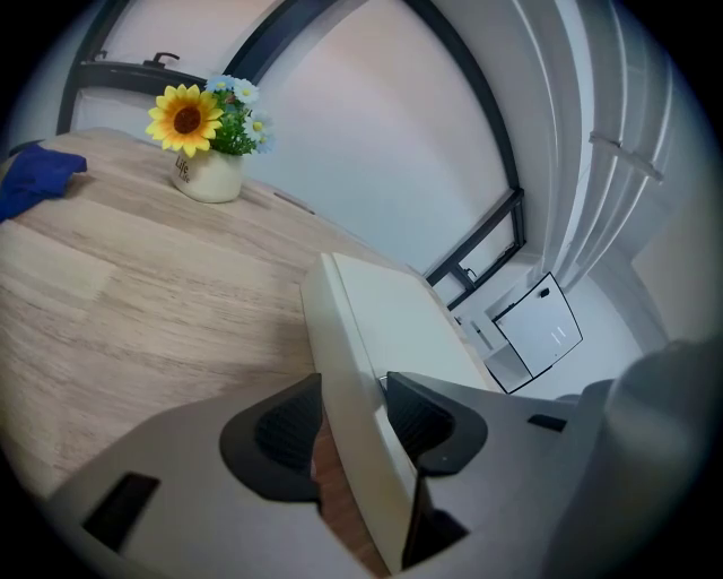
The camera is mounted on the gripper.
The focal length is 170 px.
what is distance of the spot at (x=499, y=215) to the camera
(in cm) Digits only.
107.4
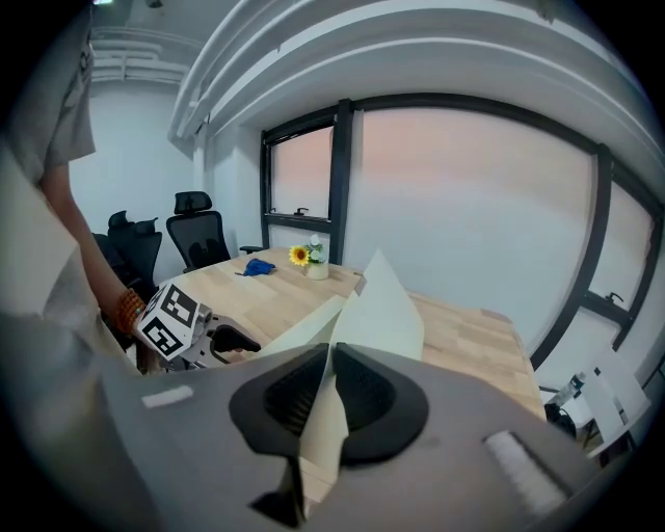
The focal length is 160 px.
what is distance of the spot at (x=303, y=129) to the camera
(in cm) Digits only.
95.7
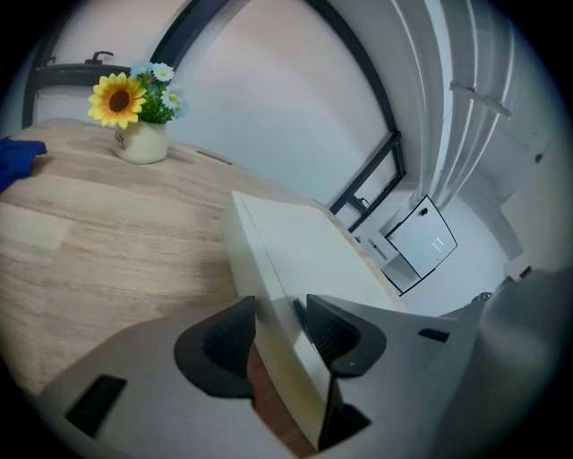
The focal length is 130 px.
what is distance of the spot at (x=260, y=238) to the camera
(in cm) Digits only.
12.5
